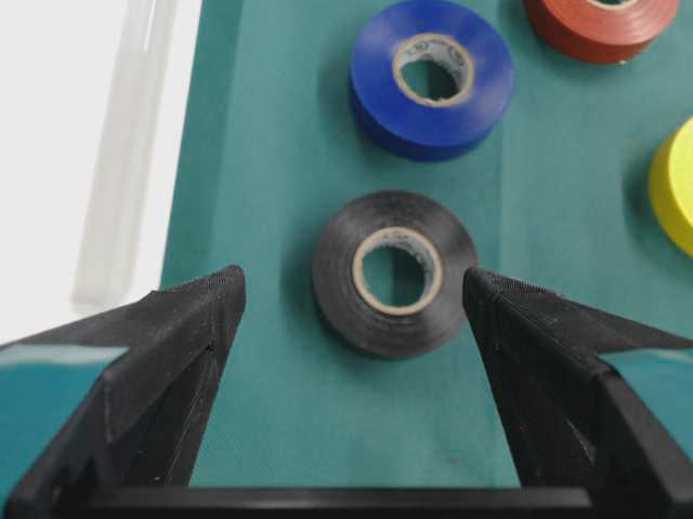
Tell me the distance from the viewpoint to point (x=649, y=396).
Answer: approx. 3.5 inches
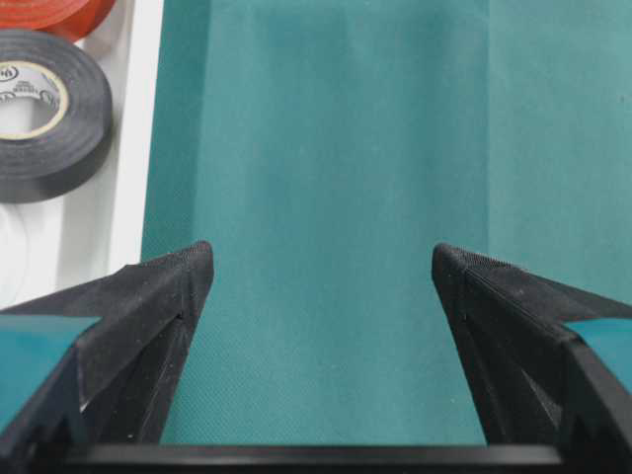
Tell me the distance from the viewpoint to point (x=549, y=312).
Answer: approx. 4.2 inches
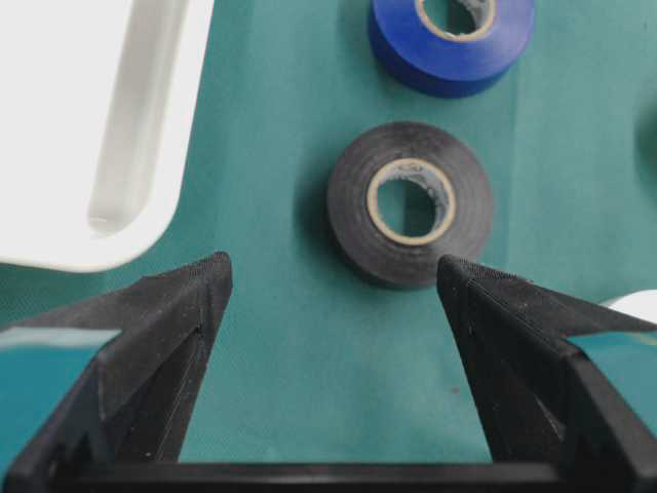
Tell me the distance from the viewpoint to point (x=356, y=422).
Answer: approx. 10.4 inches
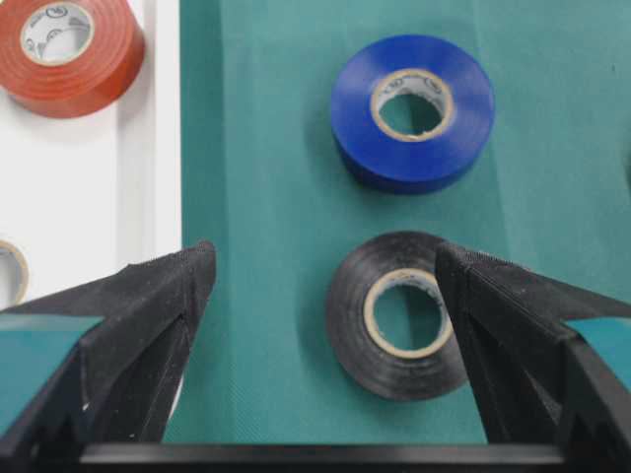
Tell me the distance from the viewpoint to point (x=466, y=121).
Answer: approx. 11.3 inches
